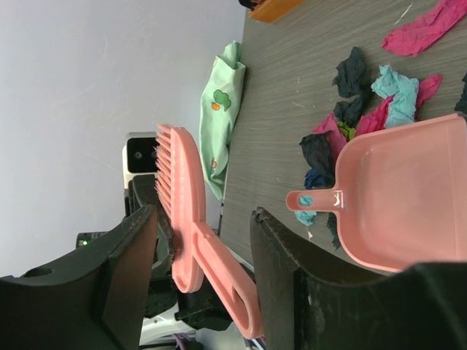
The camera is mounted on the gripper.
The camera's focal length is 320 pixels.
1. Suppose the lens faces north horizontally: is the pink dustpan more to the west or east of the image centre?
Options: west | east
east
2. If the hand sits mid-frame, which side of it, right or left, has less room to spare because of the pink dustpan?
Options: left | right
right
